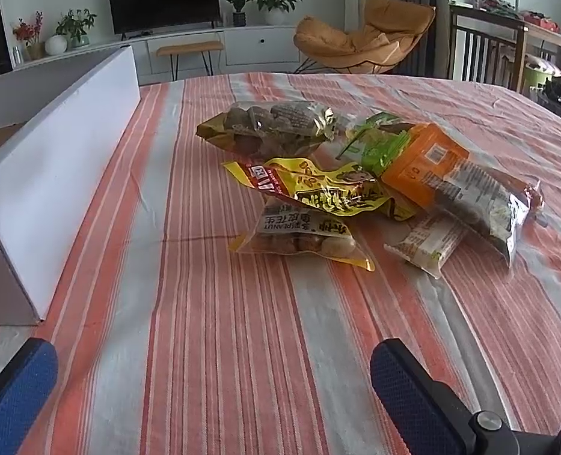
Q1. What is the Euclidean distance between pixel (x=100, y=156) and pixel (x=196, y=191)?
A. 18.7 cm
B. 12.2 cm
C. 8.0 cm
A1. B

Q2. Distance between pixel (x=169, y=21) and pixel (x=357, y=107) please
A. 62.6 cm
B. 274.1 cm
C. 131.0 cm
A2. B

Q3. How far apart, point to point, are pixel (x=372, y=308) and pixel (x=294, y=76)?
A. 27.1 cm
B. 56.8 cm
A3. B

Q4. Is it pixel (x=372, y=308) or pixel (x=196, y=191) that's farther from the camera?
A. pixel (x=372, y=308)
B. pixel (x=196, y=191)
A4. B

Q5. Judge whether pixel (x=357, y=107) lies more than 68 cm away from the camera.
A. Yes
B. No
A5. B

Q6. What's the depth to pixel (x=231, y=341)?
A. 19.8 cm
B. 13.5 cm
A6. A

